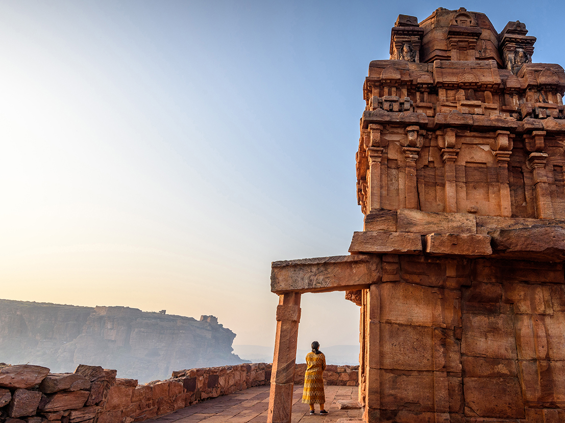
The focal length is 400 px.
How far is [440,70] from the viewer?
712 cm

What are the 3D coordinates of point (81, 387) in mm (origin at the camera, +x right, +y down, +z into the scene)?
(-2999, 2665, 6469)

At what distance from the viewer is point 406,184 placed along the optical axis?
6.31 meters

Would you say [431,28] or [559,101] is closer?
[559,101]

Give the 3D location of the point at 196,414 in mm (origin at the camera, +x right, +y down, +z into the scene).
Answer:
(-1643, 3985, 8144)

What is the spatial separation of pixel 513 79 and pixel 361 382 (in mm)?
6458

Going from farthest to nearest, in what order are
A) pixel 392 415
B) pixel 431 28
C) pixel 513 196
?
1. pixel 431 28
2. pixel 513 196
3. pixel 392 415

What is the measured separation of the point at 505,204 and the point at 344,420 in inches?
164

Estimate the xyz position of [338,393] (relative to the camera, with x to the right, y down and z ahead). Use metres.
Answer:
(1.55, 4.95, 10.87)

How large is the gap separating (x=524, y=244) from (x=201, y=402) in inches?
316

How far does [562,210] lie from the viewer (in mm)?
5994

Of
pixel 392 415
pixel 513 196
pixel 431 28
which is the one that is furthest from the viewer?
pixel 431 28

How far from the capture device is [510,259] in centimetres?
526

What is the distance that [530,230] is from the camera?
4.81 meters

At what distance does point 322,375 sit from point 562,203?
506cm

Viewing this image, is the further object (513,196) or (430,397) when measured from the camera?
(513,196)

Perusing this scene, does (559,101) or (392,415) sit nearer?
(392,415)

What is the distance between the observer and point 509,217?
235 inches

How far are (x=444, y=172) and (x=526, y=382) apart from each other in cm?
326

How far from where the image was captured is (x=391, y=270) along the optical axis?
17.8ft

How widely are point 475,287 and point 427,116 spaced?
303 centimetres

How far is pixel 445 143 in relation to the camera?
21.0 feet

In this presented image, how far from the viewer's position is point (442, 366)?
5024mm
